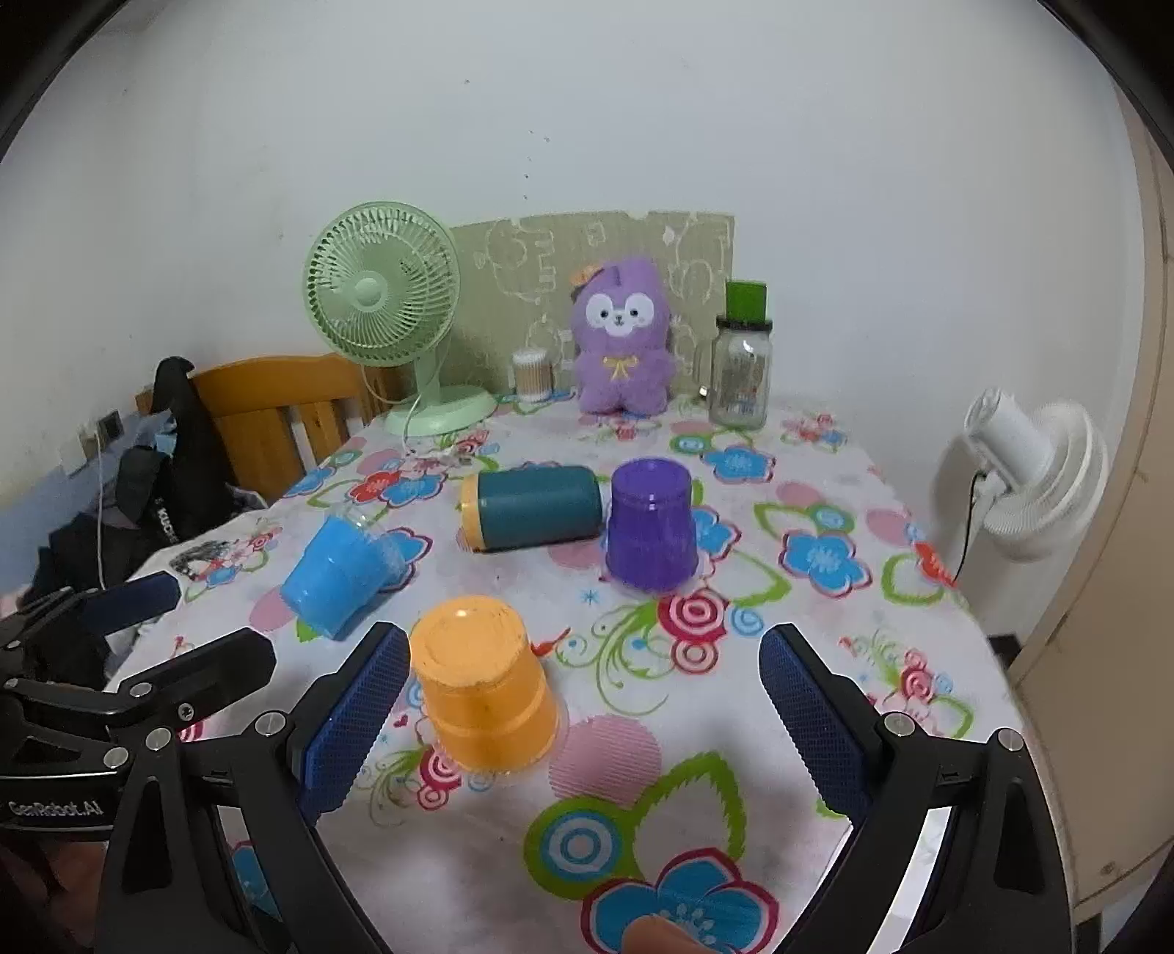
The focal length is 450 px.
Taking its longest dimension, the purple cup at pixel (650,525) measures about 9.1 centimetres.
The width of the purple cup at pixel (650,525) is 5.7 centimetres.
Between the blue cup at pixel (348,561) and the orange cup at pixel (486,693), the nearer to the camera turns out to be the orange cup.
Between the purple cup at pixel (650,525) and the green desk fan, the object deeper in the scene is the green desk fan.
